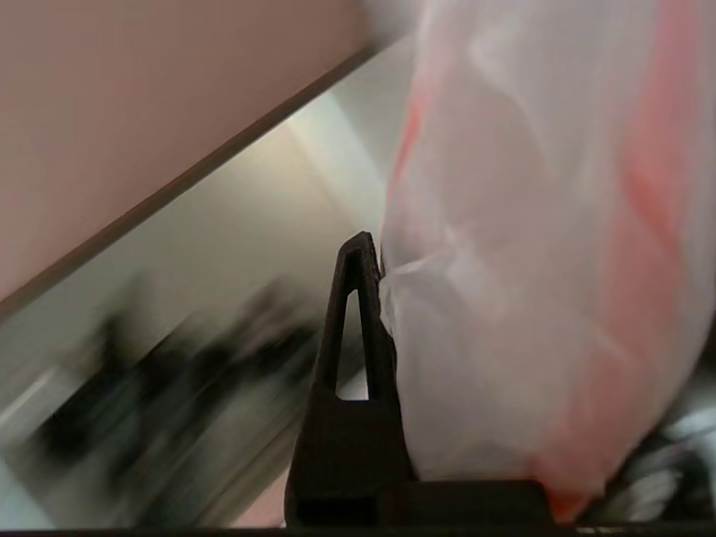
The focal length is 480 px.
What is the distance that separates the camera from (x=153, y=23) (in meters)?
0.537

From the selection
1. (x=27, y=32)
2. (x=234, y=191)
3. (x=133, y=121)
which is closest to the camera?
(x=27, y=32)

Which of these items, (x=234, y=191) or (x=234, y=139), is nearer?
(x=234, y=139)

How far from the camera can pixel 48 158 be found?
52.2cm

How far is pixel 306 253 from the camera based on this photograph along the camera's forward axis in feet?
3.783

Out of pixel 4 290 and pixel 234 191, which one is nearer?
pixel 4 290

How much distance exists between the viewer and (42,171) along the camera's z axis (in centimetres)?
52.3

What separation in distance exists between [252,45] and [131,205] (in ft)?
0.869

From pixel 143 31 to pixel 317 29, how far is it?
254mm

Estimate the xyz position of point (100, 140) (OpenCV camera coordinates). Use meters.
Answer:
(-0.304, -0.151, 0.551)

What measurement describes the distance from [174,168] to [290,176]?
472mm

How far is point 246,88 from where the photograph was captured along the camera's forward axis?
0.652 metres

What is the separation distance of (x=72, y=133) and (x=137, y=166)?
0.275ft

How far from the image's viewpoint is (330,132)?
1.005m

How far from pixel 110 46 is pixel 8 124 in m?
0.136

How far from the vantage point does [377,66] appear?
78.0 cm

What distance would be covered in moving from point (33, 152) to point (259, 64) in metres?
0.303

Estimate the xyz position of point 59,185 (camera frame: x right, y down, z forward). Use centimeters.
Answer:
(-34.8, -9.7, 54.2)

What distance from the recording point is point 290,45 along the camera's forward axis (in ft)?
2.202

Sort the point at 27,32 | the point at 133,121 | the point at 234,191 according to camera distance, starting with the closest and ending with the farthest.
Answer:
the point at 27,32, the point at 133,121, the point at 234,191

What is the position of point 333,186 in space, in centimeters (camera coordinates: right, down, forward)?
(-6.0, -19.2, 112.7)

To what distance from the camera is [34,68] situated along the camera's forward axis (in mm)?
476
